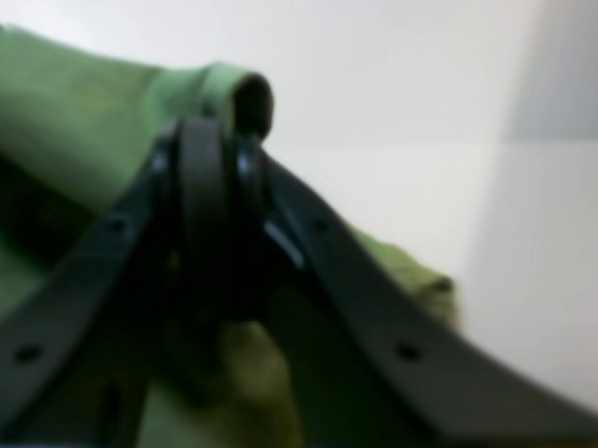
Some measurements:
For this photo, is the point at (546, 113) or the point at (523, 371) closer to the camera?
A) the point at (546, 113)
B) the point at (523, 371)

B) the point at (523, 371)

Is the point at (356, 281) further away from the camera than the point at (510, 176)?
A) No
B) Yes

A) No

In this image, is the point at (137, 39) over 20 cm away from the camera?
A) No
B) Yes

B) Yes

Does the point at (430, 111) lie beyond 40 cm of the camera?
A) Yes
B) No

B) No

Find the depth of the point at (273, 12).
A) 26.4 cm
B) 12.3 cm

A) 26.4 cm

How far is the point at (523, 371) from the point at (273, 12)?
A) 21.8 cm
B) 10.3 cm

A) 21.8 cm

